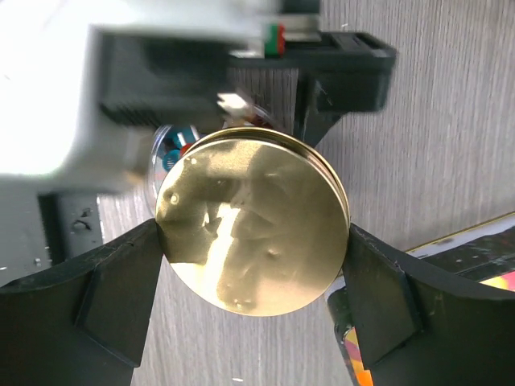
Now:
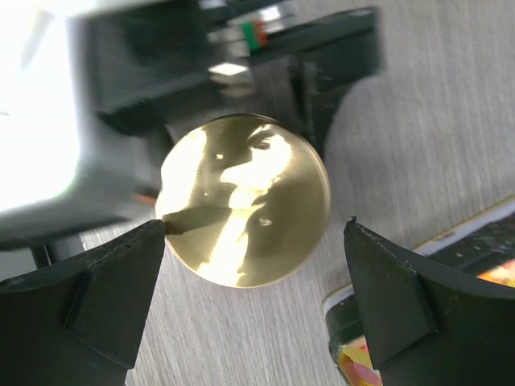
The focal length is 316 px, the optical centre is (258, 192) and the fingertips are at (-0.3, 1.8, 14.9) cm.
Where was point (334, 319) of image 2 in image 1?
[339, 302]
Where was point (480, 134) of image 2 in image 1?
[493, 157]
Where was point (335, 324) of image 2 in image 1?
[341, 306]
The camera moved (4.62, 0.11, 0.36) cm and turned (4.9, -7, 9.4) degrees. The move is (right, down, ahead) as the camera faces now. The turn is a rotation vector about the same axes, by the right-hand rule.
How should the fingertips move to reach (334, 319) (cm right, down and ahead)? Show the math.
In image 1: (339, 302)
Lens distortion: small
Without the rotation = (339, 302) rotated by (-4.9, 7, -9.4) degrees = (406, 320)
Shift in x = 406 - 334 = 72 px
Pixels from centre = 406 - 258 = 148 px
Depth = (focal length · move right - pixels from centre · move ahead) / shift = (316 · 4.62 - 148 · 0.36) / 72 = (1459.92 - 53.28) / 72 = 1406.64 / 72 = 19.5 cm
Right of the camera = (x - centre x) · depth / focal length = (334 - 258) · 19.5 / 316 = 4.7 cm
Down from the camera = (y - centre y) · depth / focal length = (319 - 192) · 19.5 / 316 = 7.8 cm
From the fingertips = (right, down, depth) - fingertips = (4.7, 7.8, 19.5) - (-0.3, 1.8, 14.9) = (5.0, 6.0, 4.6) cm
Between the fingers? no
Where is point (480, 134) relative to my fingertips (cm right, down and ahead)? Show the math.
In image 1: (493, 157)
Lens distortion: small
Without the rotation = (493, 157) rotated by (-4.9, 7, -9.4) degrees = (548, 137)
Shift in x = 548 - 480 = 68 px
Pixels from centre = 548 - 258 = 290 px
Depth = (focal length · move right - pixels from centre · move ahead) / shift = (316 · 4.62 - 290 · 0.36) / 68 = (1459.92 - 104.4) / 68 = 1355.52 / 68 = 19.9 cm
Right of the camera ≈ 14.2 cm
Down from the camera ≈ -3.7 cm
From the fingertips = (right, down, depth) - fingertips = (14.2, -3.7, 19.9) - (-0.3, 1.8, 14.9) = (14.5, -5.5, 5.0) cm
Between the fingers? no
